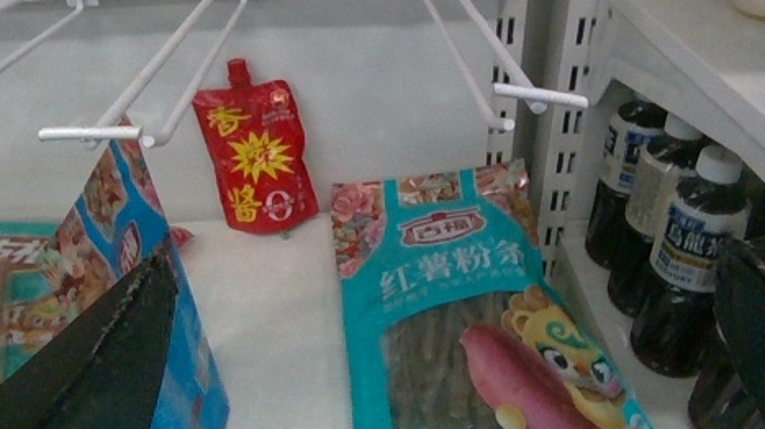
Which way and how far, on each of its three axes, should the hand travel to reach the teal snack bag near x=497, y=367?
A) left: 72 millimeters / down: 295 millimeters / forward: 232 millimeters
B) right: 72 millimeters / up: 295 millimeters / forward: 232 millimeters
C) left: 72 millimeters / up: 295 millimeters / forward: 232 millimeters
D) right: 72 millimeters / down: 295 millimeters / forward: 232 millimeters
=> D)
